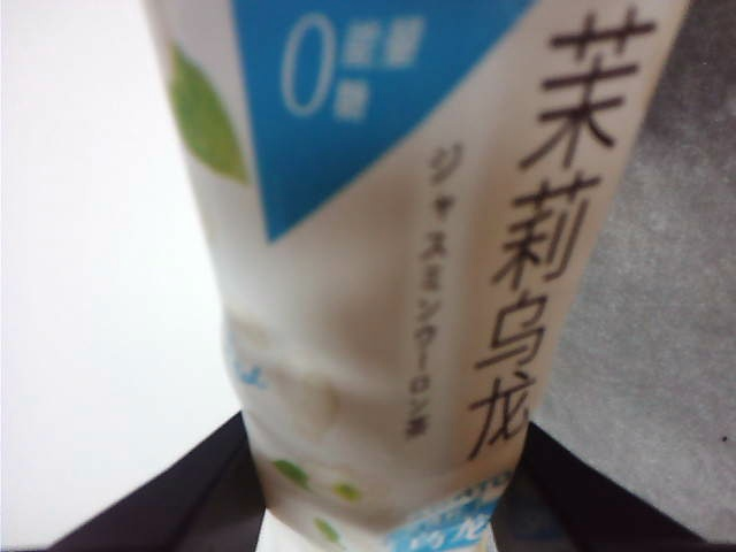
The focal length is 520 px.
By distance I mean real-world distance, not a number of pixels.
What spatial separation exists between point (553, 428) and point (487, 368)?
1.026 ft

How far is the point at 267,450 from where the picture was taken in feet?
0.273

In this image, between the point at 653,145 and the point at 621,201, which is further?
the point at 621,201

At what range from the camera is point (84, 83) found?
0.441m

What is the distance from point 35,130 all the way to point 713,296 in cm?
49.3

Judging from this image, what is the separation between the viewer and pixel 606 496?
77 millimetres

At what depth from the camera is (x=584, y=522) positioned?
0.232ft

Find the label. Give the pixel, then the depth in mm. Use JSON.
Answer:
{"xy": [391, 266], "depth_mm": 54}

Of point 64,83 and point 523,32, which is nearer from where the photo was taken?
point 523,32

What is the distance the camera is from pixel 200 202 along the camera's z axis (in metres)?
0.060

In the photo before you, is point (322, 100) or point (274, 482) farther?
point (274, 482)

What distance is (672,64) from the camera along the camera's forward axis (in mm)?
194

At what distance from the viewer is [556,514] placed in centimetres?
7.4

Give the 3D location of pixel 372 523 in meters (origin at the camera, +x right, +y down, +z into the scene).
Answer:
(-0.001, 0.040, 0.084)

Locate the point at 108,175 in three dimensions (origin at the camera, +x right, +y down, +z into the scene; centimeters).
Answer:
(-24.7, -9.4, 48.4)

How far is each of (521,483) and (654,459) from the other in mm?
244

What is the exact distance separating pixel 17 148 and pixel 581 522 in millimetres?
505

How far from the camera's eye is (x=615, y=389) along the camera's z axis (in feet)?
0.940
